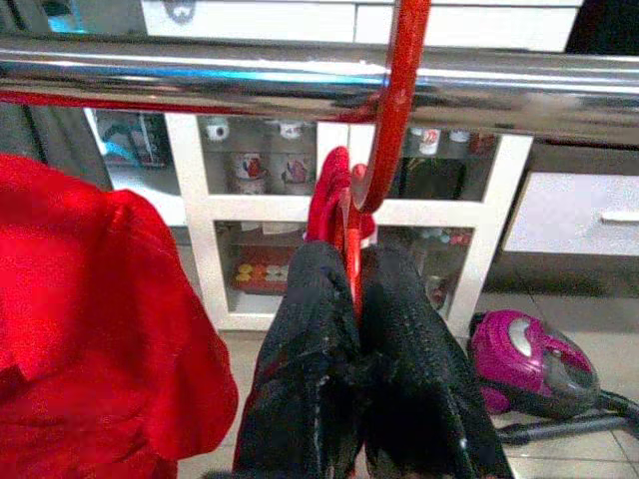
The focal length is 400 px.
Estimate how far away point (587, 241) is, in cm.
86.1
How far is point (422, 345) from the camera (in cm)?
6.3
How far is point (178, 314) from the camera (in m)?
0.366
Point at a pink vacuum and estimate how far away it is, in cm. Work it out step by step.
Position in the image: (529, 359)
Opposite edges: (548, 326), (559, 435)
Size in pixels = √((559 - 548)² + (435 - 326)²) = 110 px
Physical size ≈ 23.1 cm
Depth = focal length × physical size / size in pixels = 400 × 23.1 / 110 = 84.0 cm
